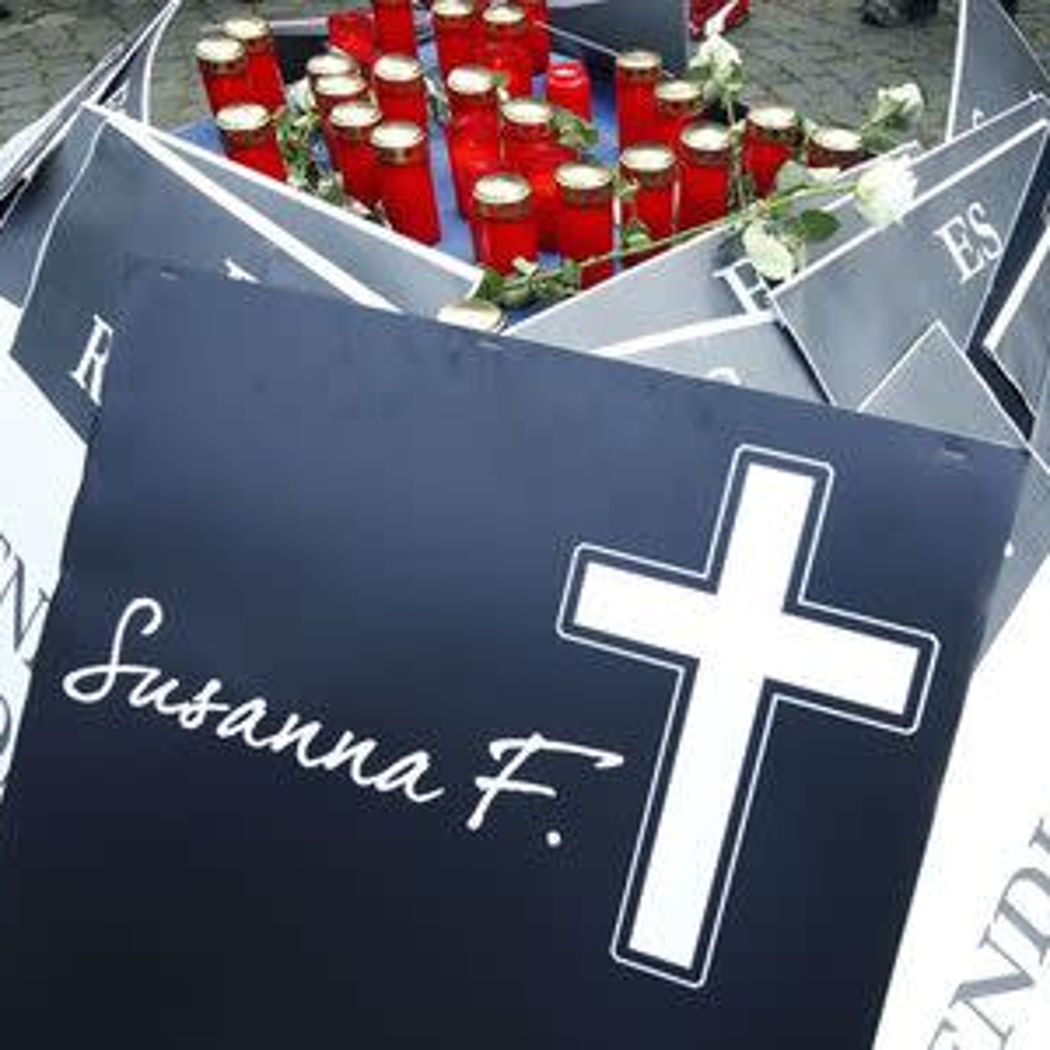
Input: How much distance separates the camera from the black memorial sign at pixel (911,274)?
Output: The camera is 5.3 feet from the black memorial sign at pixel (911,274).
